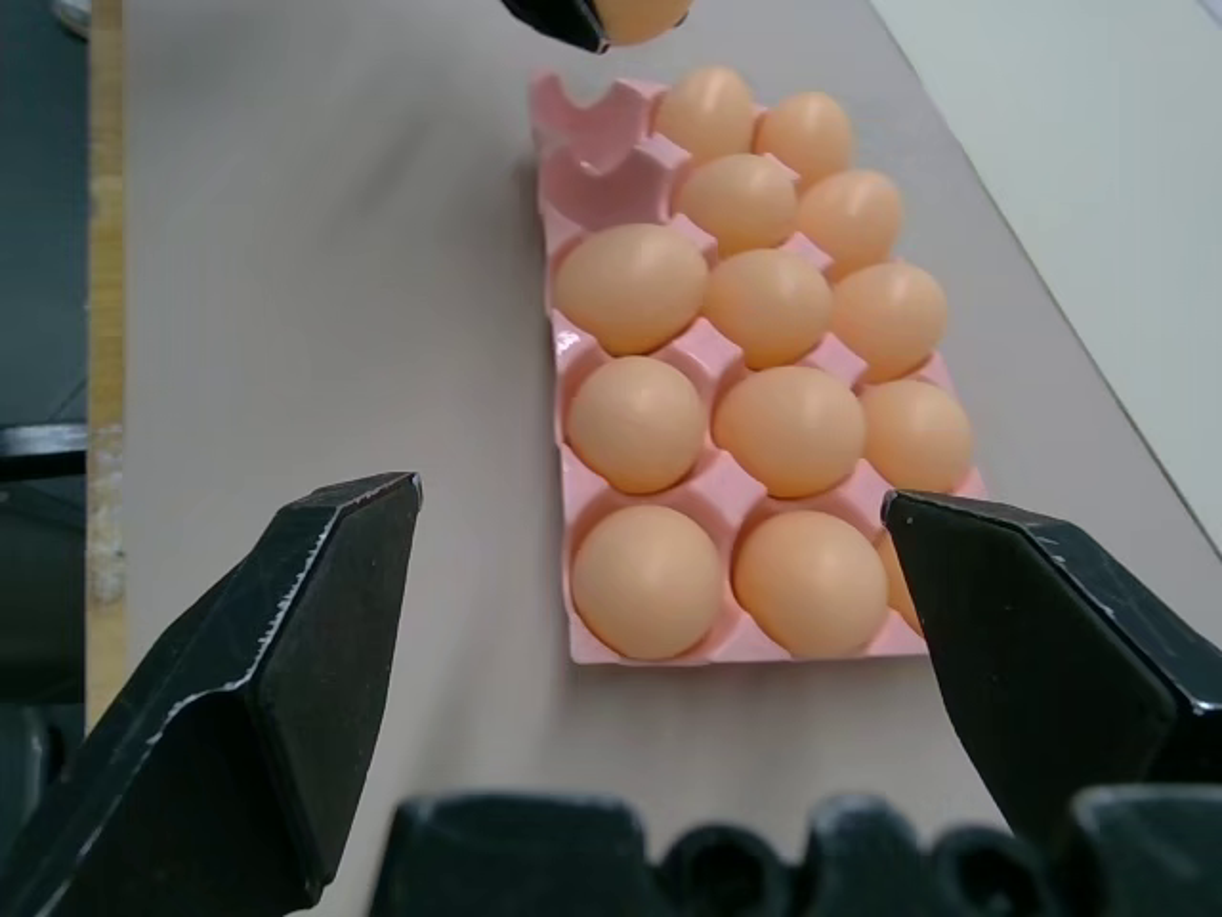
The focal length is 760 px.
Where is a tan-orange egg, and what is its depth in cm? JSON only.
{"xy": [650, 579], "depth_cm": 18.2}
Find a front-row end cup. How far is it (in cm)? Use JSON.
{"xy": [592, 132], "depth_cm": 30.0}
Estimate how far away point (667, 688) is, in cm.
21.0
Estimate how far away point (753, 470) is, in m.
0.216
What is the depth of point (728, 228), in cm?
25.6
